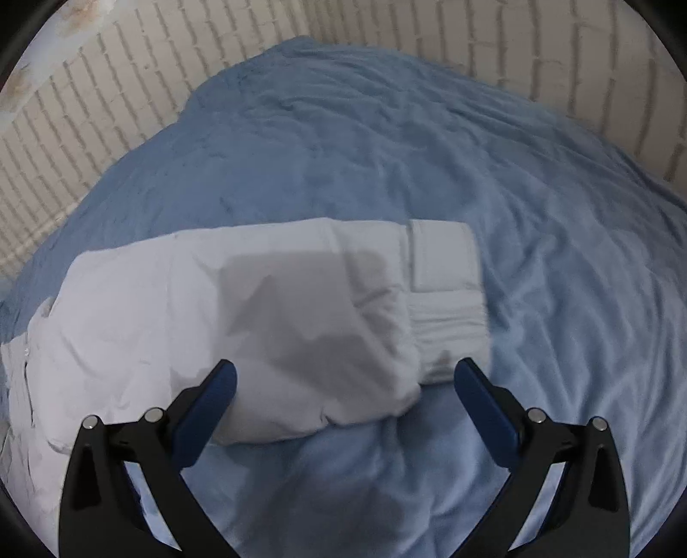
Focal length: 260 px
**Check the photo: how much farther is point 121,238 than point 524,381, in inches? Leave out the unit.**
7.1

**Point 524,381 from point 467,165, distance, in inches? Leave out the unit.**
8.5

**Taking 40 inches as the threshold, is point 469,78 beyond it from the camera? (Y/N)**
N

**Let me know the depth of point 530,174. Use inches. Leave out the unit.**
8.8

